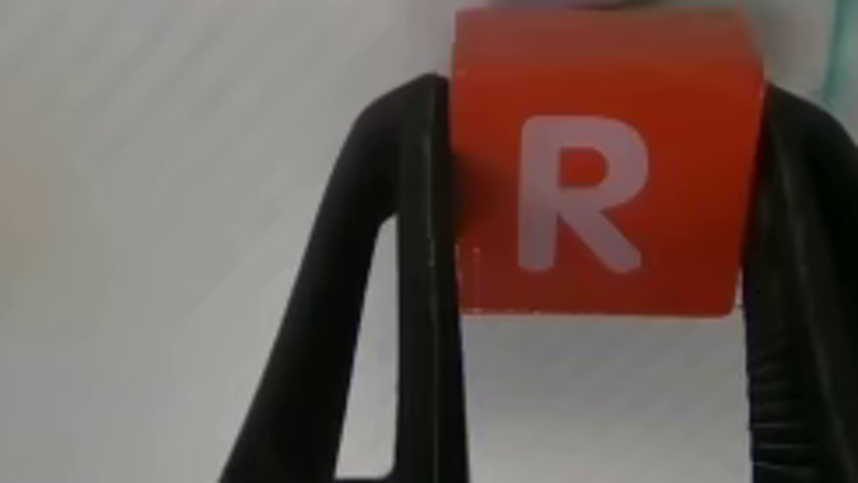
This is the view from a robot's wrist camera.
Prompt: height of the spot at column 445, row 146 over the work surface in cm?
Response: 1.9 cm

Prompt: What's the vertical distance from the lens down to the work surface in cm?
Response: 11.7 cm

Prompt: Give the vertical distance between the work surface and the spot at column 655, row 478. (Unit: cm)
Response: 0.0 cm

